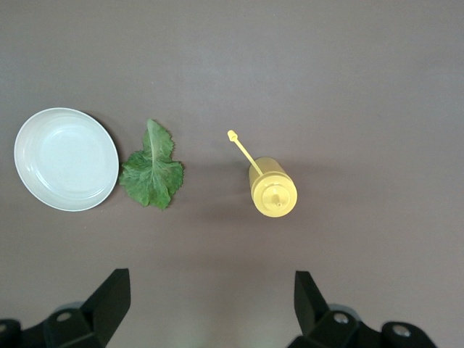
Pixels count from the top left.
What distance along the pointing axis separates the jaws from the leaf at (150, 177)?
Approximately 37.9 centimeters.
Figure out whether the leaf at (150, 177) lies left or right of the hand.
Left, no doubt.
